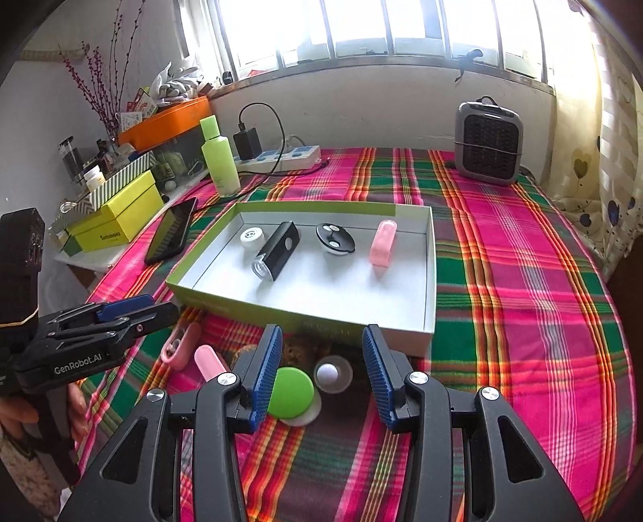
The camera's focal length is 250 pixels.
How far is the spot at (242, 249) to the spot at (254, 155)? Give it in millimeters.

301mm.

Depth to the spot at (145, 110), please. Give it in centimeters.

40.7cm.

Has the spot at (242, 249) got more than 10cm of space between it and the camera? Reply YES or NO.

YES.

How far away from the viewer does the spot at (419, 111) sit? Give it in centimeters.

46.4cm.

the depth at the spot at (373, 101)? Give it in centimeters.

48.1cm.

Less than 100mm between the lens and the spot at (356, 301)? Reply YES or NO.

NO.

